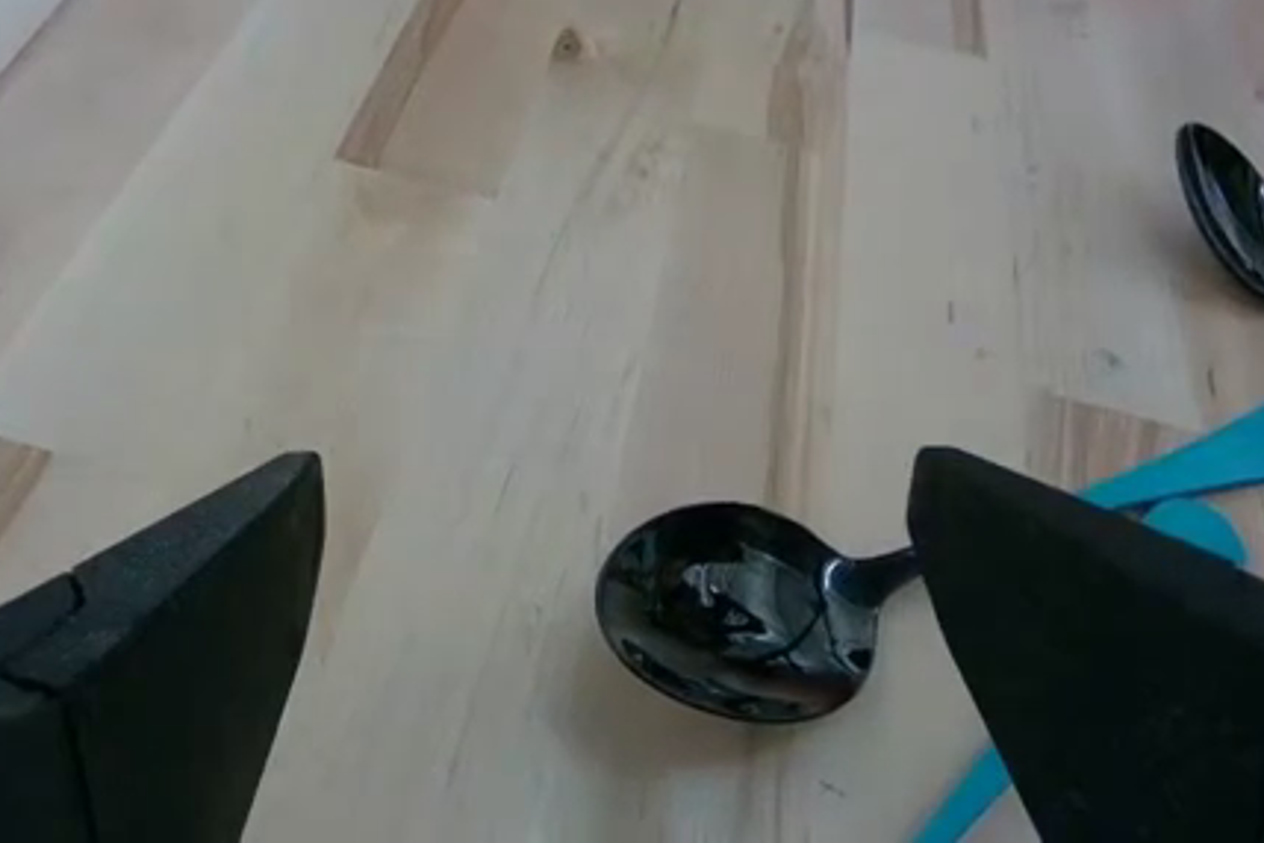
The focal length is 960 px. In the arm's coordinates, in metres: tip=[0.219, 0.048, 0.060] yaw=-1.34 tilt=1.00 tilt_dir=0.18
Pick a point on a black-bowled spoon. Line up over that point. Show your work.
Black-bowled spoon: pixel (1241, 219)
Spot straight below the gripper: (552, 687)
Gap right in the image ≈ 0.179 m
Gap up in the image ≈ 0.119 m
Image right, in the arm's axes = (cos(yaw), sin(yaw)) = (cos(-1.34), sin(-1.34)) = (0.229, -0.973)
Image up, in the arm's axes = (-sin(yaw), cos(yaw)) = (0.973, 0.229)
Move = gap right × image right + gap up × image up = 0.179 × (0.229, -0.973) + 0.119 × (0.973, 0.229) = (0.157, -0.147) m
Target = tip + move = (0.219, 0.048) + (0.157, -0.147) = (0.376, -0.099) m
Distance to move = √(0.157² + (-0.147)²) = 0.215 m
Already lined up (within 0.02 m)? 0.215 ≥ 0.02, so no
